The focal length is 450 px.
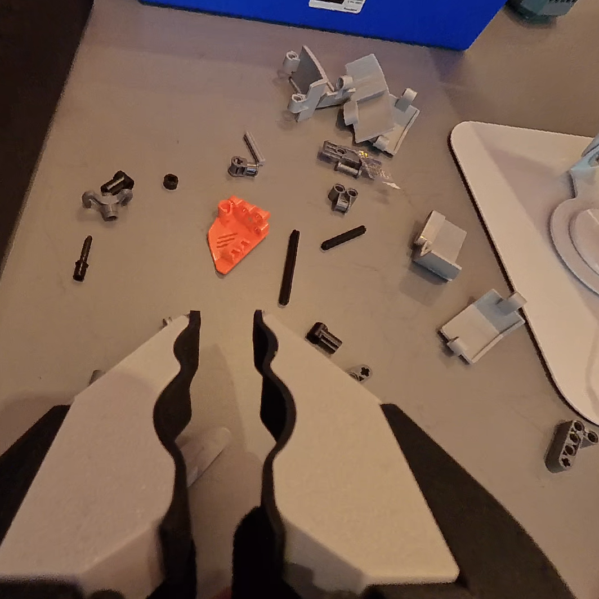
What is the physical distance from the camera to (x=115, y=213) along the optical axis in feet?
0.702

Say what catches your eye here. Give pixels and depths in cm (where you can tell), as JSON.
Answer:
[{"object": "stand", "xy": [535, 287]}, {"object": "long black axle", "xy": [289, 267], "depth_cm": 23.7}, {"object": "small black connector", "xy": [323, 337]}, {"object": "grey table", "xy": [154, 100], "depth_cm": 27.2}]

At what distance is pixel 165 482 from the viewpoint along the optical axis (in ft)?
0.229

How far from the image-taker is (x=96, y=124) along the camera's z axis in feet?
0.807

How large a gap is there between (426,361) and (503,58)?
323 millimetres

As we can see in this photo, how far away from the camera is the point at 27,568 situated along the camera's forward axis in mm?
53

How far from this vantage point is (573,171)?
37.1 cm

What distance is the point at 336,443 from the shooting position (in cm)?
8.4

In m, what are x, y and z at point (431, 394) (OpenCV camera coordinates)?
(0.062, 0.050, 0.232)

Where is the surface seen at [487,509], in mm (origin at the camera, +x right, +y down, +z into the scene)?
(29, 35, 75)

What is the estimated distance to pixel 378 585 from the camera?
0.197 ft

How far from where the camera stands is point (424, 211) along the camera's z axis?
0.305 m
